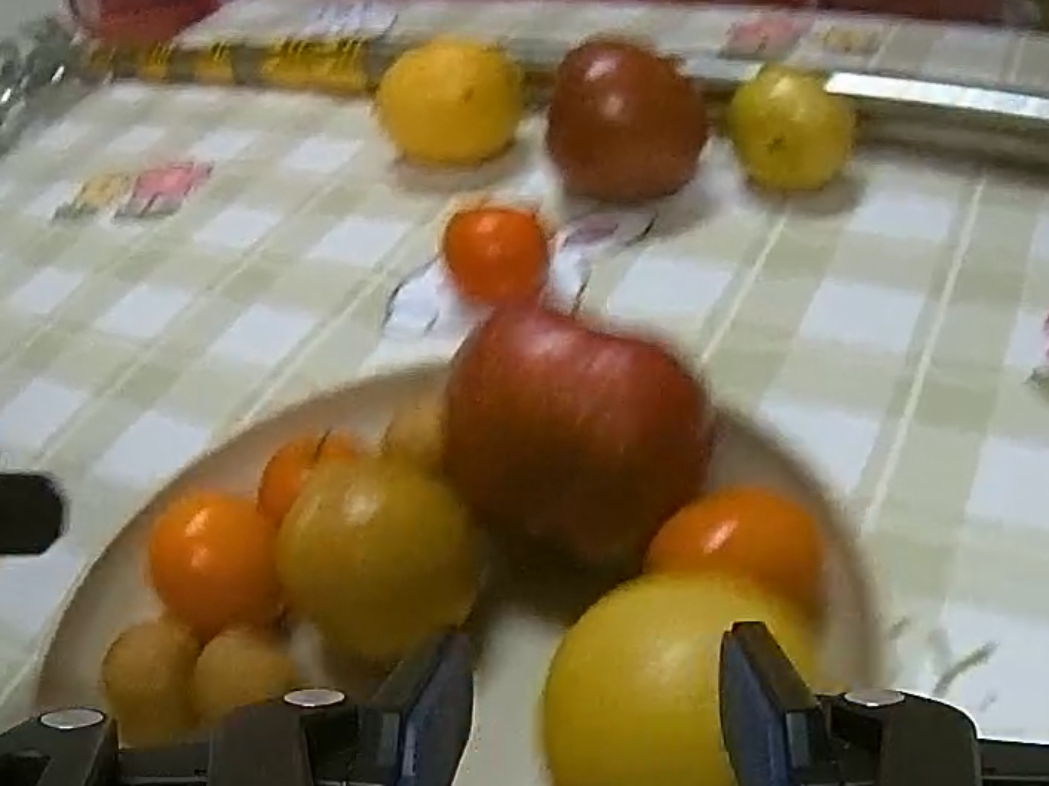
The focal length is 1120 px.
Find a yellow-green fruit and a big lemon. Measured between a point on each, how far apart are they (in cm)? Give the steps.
Yellow-green fruit: pixel (791, 131), depth ≈ 38.8 cm
Big lemon: pixel (634, 754), depth ≈ 18.4 cm
Offset across the image ≈ 16.8 cm
Depth offset = 38.8 − 18.4 = 20.4 cm
Straight-line distance = √(offset across the image² + depth offset²) = √(16.8² + 20.4²) = 26.4 cm
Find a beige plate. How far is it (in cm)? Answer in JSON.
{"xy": [527, 607], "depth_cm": 26.6}
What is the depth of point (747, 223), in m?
0.402
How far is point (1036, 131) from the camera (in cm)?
39.0
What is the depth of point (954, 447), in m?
0.298
